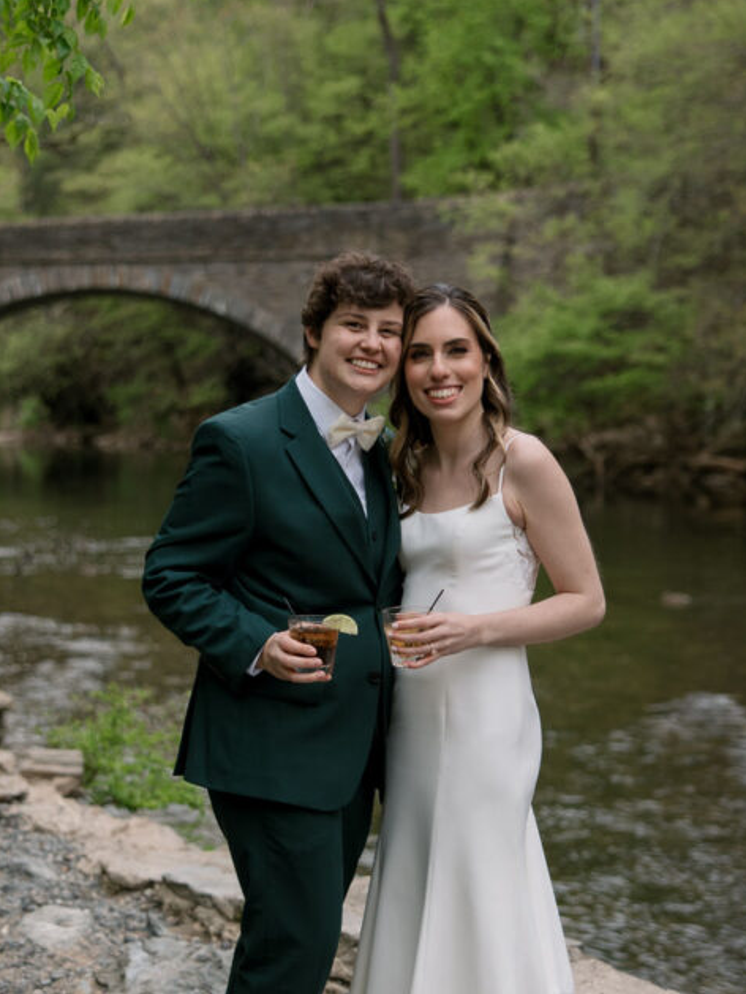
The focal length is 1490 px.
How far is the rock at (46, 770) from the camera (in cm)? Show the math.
Edge pixels: (16, 763), (84, 763)
Physical size ≈ 33.9 cm
Size in pixels = 84 - 16 = 68 px
Depth = focal length × physical size / size in pixels = 1490 × 33.9 / 68 = 742.8 cm
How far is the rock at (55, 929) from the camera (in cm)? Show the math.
Edge pixels: (19, 928), (92, 928)
Physical size ≈ 23.3 cm
Size in pixels = 92 - 19 = 73 px
Depth = focal length × physical size / size in pixels = 1490 × 23.3 / 73 = 475.6 cm
